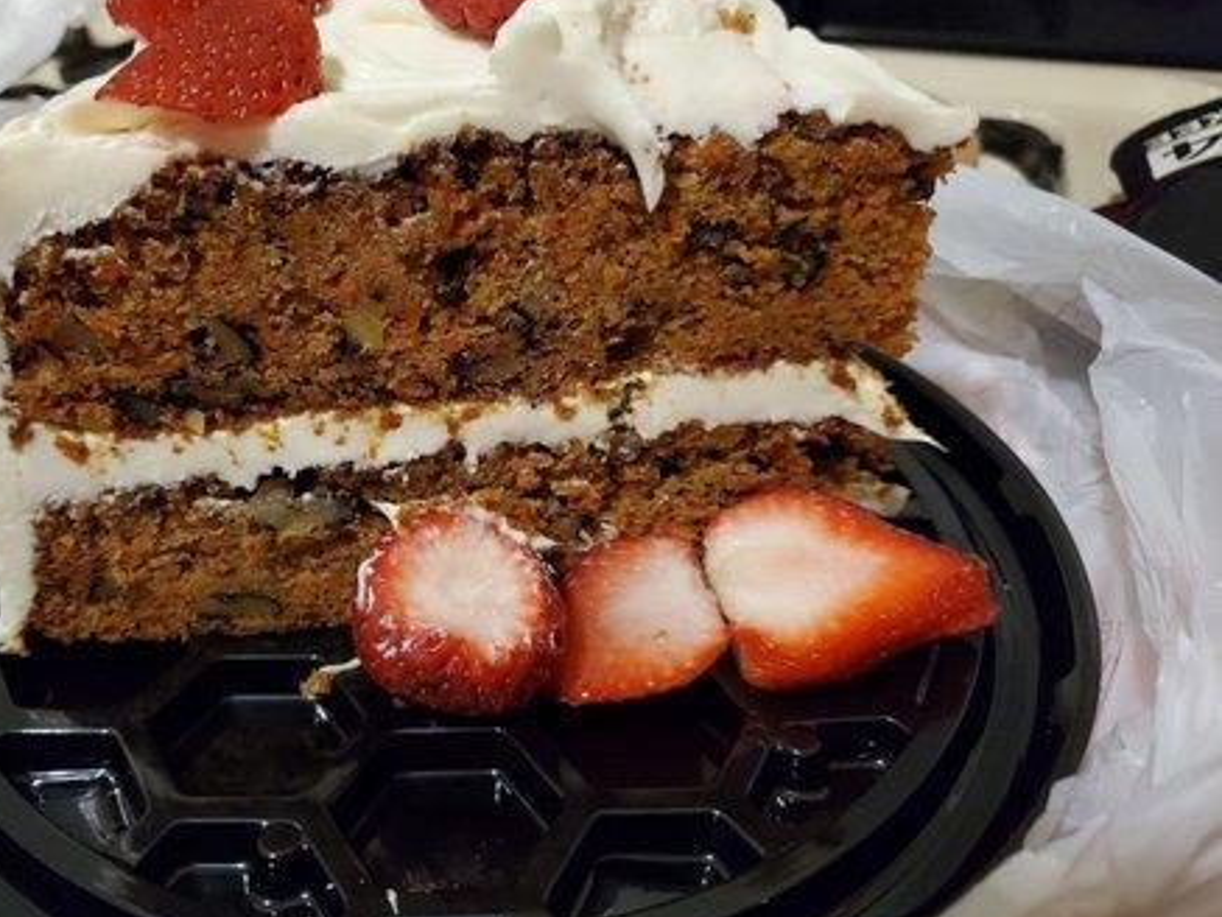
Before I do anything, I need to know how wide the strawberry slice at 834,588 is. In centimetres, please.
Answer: Looks like 2.4 centimetres.
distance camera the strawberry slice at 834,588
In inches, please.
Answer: Close to 12.0 inches.
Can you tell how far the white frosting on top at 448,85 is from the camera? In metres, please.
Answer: The white frosting on top at 448,85 sits about 0.288 metres away.
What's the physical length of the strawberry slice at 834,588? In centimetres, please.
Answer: About 3.8 centimetres.
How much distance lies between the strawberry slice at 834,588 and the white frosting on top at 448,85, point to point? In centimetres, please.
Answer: 8.2 centimetres or so.
